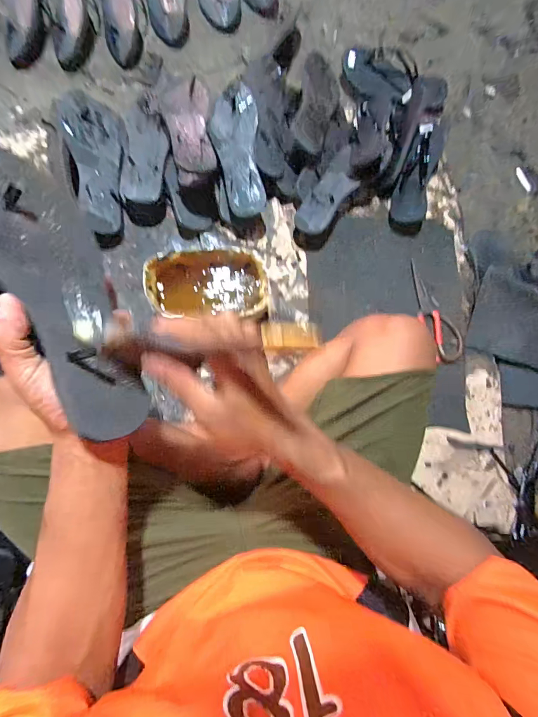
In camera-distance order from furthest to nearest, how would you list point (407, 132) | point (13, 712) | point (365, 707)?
point (407, 132) > point (13, 712) > point (365, 707)

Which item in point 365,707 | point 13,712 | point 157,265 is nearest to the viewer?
point 365,707

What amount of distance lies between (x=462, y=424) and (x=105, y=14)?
1.069 metres

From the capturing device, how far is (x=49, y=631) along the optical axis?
0.915ft

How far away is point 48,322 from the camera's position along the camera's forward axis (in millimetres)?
269

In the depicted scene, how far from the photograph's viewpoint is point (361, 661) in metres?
0.236

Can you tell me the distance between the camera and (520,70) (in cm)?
79.1

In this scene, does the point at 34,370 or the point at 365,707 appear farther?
the point at 34,370

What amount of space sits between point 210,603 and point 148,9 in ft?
3.387

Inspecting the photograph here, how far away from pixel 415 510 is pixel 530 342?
53.1 centimetres

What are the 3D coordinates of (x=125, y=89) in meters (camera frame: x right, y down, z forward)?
(-0.292, -0.548, 0.729)

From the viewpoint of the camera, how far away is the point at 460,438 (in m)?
0.659

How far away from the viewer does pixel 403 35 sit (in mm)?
793

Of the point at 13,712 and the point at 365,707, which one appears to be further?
the point at 13,712

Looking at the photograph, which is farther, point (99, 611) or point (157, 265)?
point (157, 265)

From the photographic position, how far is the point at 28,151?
670mm

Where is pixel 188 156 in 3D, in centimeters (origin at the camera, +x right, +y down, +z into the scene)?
(-12.8, -32.2, 57.1)

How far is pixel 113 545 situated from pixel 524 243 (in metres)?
0.850

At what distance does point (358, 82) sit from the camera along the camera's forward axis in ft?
2.308

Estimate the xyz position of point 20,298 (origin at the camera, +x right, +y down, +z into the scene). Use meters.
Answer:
(-0.181, -0.044, 0.261)

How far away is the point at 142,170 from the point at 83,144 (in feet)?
0.333

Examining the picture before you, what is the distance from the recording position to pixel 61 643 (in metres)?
0.280

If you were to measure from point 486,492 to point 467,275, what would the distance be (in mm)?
407
